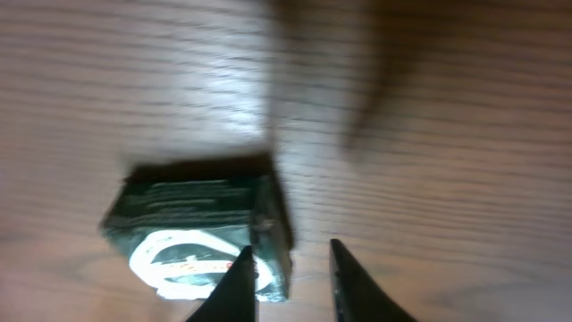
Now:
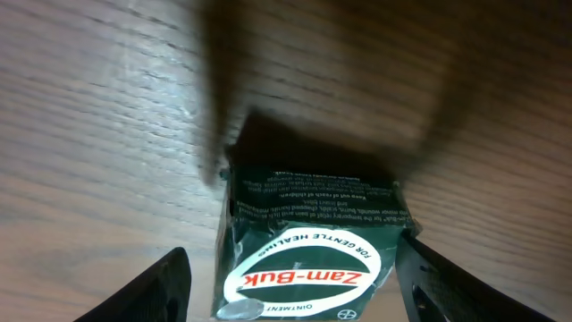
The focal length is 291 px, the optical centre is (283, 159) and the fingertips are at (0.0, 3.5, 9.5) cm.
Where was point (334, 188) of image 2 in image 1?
[193, 194]
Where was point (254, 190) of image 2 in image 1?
[130, 203]
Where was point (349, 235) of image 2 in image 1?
[201, 233]
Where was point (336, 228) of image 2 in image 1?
[189, 229]
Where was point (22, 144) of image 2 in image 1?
out of view
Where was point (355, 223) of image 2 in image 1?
[195, 224]
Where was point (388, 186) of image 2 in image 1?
[250, 184]
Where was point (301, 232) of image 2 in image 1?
[161, 234]
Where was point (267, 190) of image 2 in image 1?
[140, 202]
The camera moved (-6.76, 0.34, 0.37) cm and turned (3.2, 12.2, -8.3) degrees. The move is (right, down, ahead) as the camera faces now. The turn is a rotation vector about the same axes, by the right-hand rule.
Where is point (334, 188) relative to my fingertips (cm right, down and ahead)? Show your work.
Same point in image 1: (193, 194)
Lens distortion: small
Corrected for the turn = (193, 194) rotated by (-3.2, -12.2, 8.3) degrees = (112, 195)
Disparity in x = 112 - 334 = -222 px
Pixels from centre = 112 - 283 = -171 px
Depth = (focal length * move right - pixels from centre * move ahead) / disparity = (291 * (-6.76) - (-171) * 0.37) / (-222) = (-1967.16 - (-63.27)) / (-222) = -1903.89 / (-222) = 8.6 cm
Right of the camera = (x - centre x) * depth / focal length = (334 - 283) * 8.6 / 291 = 1.5 cm
Down from the camera = (y - centre y) * depth / focal length = (188 - 159) * 8.6 / 291 = 0.9 cm
From the fingertips = (right, down, depth) - fingertips = (1.5, 0.9, 8.6) - (0.0, 3.5, 9.5) = (1.5, -2.6, -0.9) cm
If I closed now, would that point be between the fingertips? no
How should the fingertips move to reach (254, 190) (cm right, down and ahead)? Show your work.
Same point in image 1: (130, 203)
Lens distortion: small
Corrected for the turn = (130, 203) rotated by (-3.2, -12.2, 8.3) degrees = (30, 197)
Disparity in x = 30 - 254 = -224 px
Pixels from centre = 30 - 283 = -253 px
Depth = (focal length * move right - pixels from centre * move ahead) / disparity = (291 * (-6.76) - (-253) * 0.37) / (-224) = (-1967.16 - (-93.61)) / (-224) = -1873.55 / (-224) = 8.4 cm
Right of the camera = (x - centre x) * depth / focal length = (254 - 283) * 8.4 / 291 = -0.8 cm
Down from the camera = (y - centre y) * depth / focal length = (190 - 159) * 8.4 / 291 = 0.9 cm
From the fingertips = (right, down, depth) - fingertips = (-0.8, 0.9, 8.4) - (0.0, 3.5, 9.5) = (-0.8, -2.6, -1.1) cm
If I closed now, would that point be between the fingertips? no
